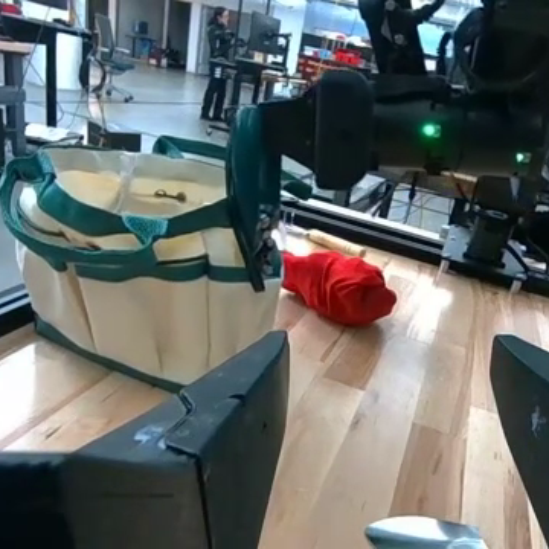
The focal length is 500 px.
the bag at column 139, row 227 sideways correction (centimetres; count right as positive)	-14
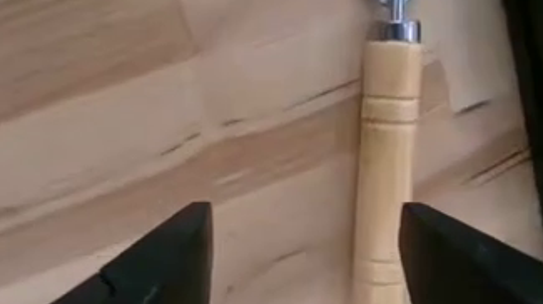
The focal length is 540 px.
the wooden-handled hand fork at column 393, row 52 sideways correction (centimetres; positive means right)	3
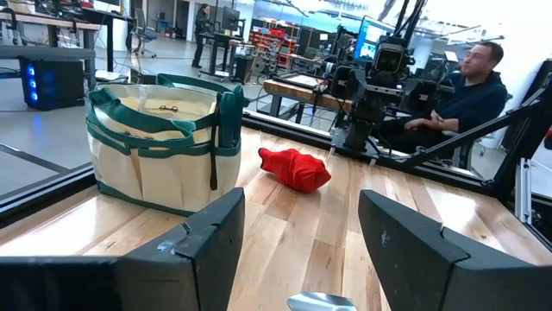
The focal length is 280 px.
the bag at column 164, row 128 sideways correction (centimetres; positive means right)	-14
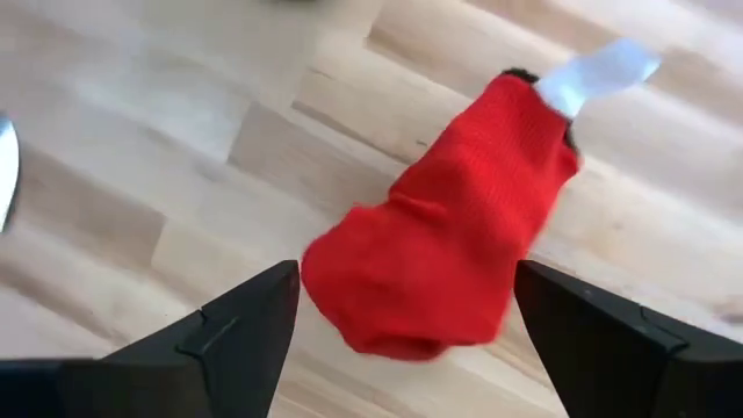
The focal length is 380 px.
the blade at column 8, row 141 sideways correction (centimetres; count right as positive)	-23
